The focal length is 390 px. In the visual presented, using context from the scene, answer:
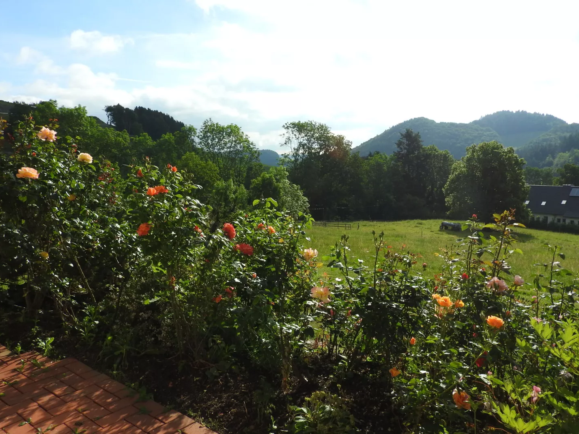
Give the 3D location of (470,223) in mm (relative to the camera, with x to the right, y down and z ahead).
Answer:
(1496, 52, 3172)

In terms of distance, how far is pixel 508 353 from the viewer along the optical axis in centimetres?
229

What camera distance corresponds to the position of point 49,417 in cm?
257

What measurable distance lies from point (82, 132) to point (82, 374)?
1481 inches

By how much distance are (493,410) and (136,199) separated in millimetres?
2575

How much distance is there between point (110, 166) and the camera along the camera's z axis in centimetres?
506

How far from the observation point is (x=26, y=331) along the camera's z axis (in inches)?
152

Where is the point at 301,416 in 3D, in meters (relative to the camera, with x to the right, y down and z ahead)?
(0.07, 1.10, 2.15)

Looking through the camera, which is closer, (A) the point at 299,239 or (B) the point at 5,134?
(A) the point at 299,239

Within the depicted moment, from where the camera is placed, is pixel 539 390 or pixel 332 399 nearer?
pixel 539 390

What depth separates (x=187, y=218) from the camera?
293 cm

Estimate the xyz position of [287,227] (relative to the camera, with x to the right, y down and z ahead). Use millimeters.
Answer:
(-14, 84, 3141)

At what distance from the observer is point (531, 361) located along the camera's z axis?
215 centimetres

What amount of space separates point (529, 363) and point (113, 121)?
209 feet

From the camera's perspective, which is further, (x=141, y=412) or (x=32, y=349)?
(x=32, y=349)

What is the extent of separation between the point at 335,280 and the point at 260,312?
74cm

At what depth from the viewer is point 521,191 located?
30802 millimetres

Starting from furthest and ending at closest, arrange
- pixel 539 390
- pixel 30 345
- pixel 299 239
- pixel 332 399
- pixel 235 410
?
pixel 30 345
pixel 299 239
pixel 235 410
pixel 332 399
pixel 539 390

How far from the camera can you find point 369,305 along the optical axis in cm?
256

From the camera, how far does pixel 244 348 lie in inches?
121

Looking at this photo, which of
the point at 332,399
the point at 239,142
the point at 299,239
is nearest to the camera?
the point at 332,399

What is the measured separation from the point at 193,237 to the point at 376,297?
1350mm

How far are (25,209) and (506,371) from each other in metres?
4.14
